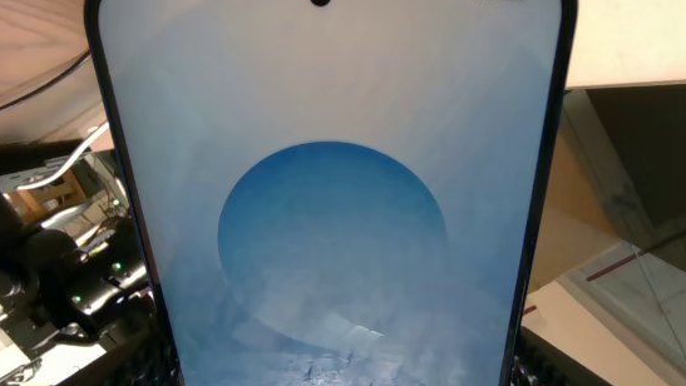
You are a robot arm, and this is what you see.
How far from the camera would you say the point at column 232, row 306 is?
around 3.3 inches

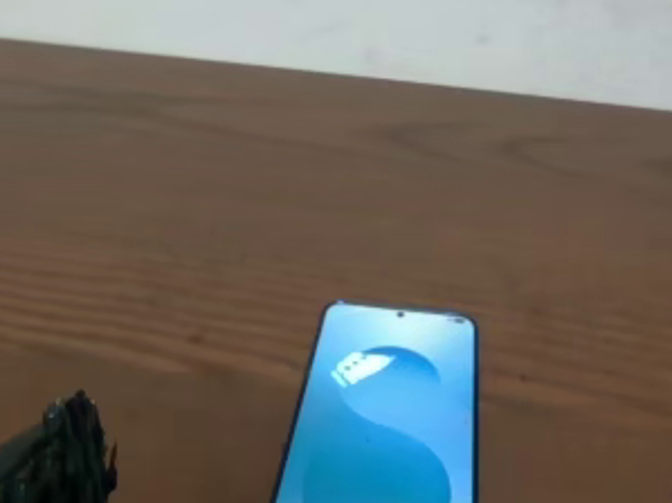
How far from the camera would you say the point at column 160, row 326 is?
around 14.0 inches

